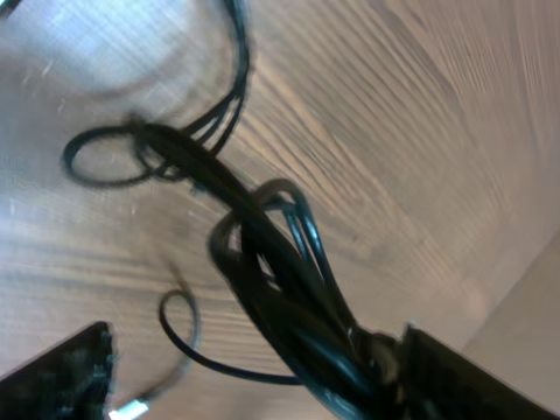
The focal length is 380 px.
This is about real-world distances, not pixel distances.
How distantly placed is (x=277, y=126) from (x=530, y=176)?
1.625 ft

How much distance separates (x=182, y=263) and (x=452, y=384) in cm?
24.3

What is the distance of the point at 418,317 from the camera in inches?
23.89

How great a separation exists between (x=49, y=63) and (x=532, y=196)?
70.2 centimetres

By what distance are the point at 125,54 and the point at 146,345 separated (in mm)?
228

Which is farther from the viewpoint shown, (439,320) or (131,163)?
(439,320)

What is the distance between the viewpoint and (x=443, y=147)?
0.42 metres

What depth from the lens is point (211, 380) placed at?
38.4 cm

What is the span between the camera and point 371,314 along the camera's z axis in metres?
0.51

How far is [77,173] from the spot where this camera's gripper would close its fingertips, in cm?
17.7

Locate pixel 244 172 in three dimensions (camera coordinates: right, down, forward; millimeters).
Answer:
(-27, -29, 287)

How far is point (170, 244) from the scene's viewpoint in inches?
10.97

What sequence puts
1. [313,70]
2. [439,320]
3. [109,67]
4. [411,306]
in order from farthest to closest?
[439,320]
[411,306]
[313,70]
[109,67]

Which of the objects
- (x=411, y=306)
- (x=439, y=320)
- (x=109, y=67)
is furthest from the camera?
(x=439, y=320)

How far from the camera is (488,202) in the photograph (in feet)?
1.81

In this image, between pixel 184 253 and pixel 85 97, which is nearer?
pixel 85 97

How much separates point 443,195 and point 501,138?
108mm

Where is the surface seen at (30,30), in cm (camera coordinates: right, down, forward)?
(-12.0, -8.7, 17.6)

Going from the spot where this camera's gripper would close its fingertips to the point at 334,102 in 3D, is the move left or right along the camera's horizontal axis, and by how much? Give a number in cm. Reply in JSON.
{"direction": "right", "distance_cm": 4.8}

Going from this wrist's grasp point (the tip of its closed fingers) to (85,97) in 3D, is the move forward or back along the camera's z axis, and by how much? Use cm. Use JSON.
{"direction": "forward", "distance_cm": 10.8}

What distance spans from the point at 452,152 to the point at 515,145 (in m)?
0.15

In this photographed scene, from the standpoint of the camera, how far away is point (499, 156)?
51.0cm

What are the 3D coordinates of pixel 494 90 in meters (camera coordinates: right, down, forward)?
(0.237, -0.133, 0.429)

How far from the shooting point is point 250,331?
0.38 m

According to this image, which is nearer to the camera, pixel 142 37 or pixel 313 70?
pixel 142 37

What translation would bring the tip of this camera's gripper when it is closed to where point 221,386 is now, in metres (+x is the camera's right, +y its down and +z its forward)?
(-0.057, 0.153, 0.302)

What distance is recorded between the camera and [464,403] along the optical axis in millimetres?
73
